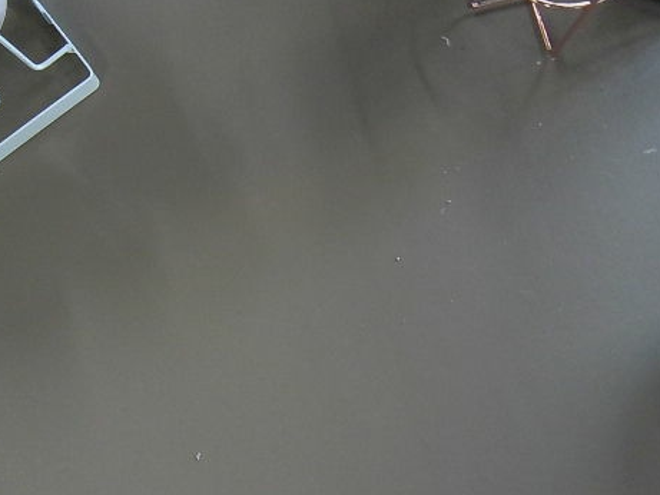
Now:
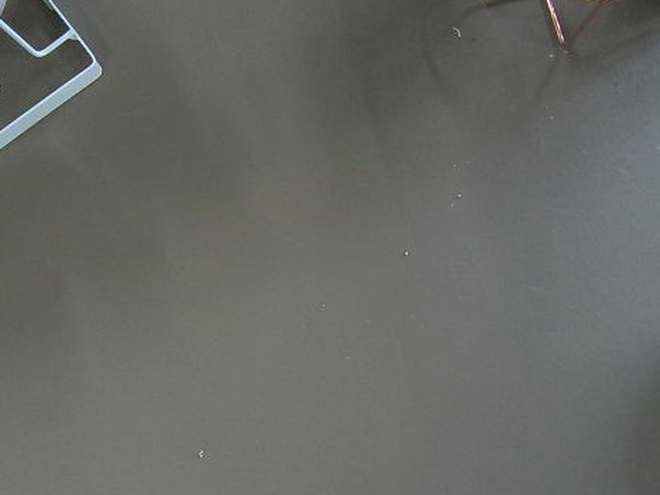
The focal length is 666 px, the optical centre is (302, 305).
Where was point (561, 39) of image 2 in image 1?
[549, 47]
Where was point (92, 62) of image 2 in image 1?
[89, 74]
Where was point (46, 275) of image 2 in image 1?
[46, 282]
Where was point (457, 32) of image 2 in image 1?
[446, 41]
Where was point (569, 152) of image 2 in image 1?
[557, 157]
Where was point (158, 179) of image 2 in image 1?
[154, 188]
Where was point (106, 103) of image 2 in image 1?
[104, 114]
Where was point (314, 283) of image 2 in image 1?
[307, 289]
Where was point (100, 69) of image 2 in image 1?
[98, 81]
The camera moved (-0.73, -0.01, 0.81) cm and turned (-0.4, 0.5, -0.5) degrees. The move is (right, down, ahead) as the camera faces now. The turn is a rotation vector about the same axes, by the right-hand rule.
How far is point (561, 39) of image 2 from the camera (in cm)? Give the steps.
Same point in image 1: (549, 47)
Lens distortion: small
Corrected for the turn = (549, 47) rotated by (0.4, -0.5, 0.5) degrees = (545, 45)
Disparity in x = 545 − 561 = -16 px
Pixels from centre = 545 − 302 = 243 px
Depth = (focal length × move right − pixels from centre × move ahead) ÷ disparity = (666 × (-0.73) − 243 × 0.81) ÷ (-16) = (-486.18 − 196.83) ÷ (-16) = -683.01 ÷ (-16) = 42.7 cm
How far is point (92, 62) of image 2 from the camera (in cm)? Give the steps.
Same point in image 1: (89, 74)
Lens distortion: small
Corrected for the turn = (89, 74) rotated by (0.4, -0.5, 0.5) degrees = (84, 66)
Disparity in x = 84 − 92 = -8 px, too small to triangulate
Estimated depth ≈ 41.8 cm
